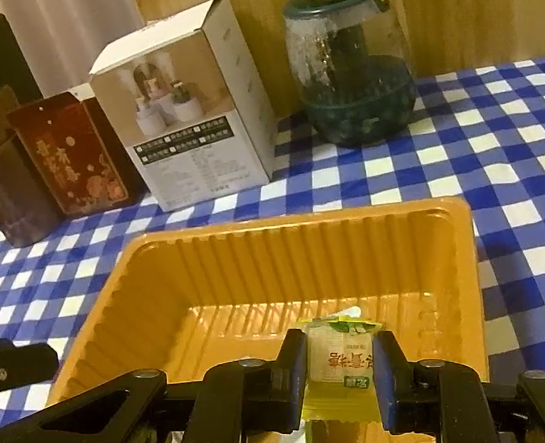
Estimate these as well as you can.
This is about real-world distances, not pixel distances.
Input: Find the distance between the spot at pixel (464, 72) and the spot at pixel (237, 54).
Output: They're about 28.6 cm apart.
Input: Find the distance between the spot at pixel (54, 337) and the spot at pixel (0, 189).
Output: They're about 22.6 cm apart.
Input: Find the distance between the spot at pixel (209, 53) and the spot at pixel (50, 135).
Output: They're about 22.9 cm apart.
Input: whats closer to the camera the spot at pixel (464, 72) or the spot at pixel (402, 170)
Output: The spot at pixel (402, 170) is closer to the camera.
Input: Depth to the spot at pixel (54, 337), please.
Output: Close to 43.1 cm.
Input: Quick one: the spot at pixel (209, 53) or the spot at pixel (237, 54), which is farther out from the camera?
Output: the spot at pixel (237, 54)
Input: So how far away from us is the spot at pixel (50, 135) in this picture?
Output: I'd say 51.3 cm.
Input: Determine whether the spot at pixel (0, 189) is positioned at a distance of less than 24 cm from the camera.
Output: No.
